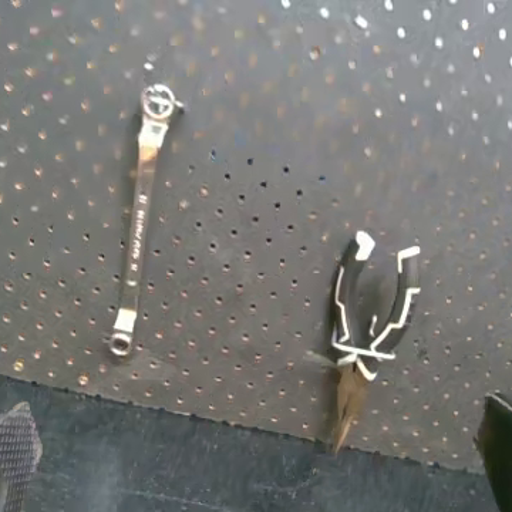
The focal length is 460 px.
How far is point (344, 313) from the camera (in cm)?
33.2
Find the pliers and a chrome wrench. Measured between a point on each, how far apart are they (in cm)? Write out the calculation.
Pliers: pixel (363, 349), depth ≈ 32.7 cm
Chrome wrench: pixel (161, 104), depth ≈ 30.6 cm
Offset in the image plane ≈ 21.7 cm
Depth offset = 32.7 - 30.6 = 2.1 cm
Distance = √(offset in the image plane² + depth offset²) = √(21.7² + 2.1²) = 21.8 cm
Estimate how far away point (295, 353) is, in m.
0.360
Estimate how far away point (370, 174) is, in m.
0.319
